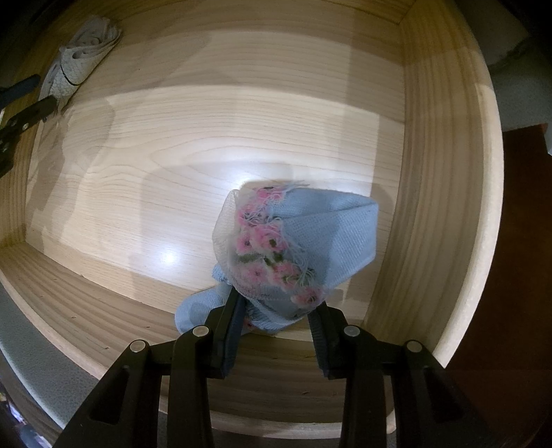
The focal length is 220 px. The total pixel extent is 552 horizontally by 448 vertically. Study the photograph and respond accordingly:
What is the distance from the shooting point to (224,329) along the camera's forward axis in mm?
70

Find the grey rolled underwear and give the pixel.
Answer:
(81, 61)

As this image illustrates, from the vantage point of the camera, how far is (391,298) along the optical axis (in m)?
0.103

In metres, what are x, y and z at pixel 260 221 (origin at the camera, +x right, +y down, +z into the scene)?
(-0.006, -0.001, 0.084)

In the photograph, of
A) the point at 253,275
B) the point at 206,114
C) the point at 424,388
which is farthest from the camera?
the point at 206,114

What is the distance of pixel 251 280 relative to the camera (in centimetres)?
8.3

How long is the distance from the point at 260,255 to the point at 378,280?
0.278 feet

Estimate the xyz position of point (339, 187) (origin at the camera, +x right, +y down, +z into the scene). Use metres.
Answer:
(0.038, -0.022, 0.123)

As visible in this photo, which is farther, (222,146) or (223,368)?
(222,146)

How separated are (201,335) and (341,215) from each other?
0.227ft

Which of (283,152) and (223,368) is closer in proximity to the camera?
(223,368)

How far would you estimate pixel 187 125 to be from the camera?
0.119 metres

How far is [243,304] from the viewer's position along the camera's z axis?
91mm

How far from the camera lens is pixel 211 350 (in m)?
0.063

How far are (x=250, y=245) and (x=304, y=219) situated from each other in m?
0.023

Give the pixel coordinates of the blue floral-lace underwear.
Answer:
(298, 249)

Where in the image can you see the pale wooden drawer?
(451,194)

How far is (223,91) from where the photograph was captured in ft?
0.380

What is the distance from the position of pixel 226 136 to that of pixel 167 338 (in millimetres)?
139

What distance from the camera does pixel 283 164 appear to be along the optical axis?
0.401ft
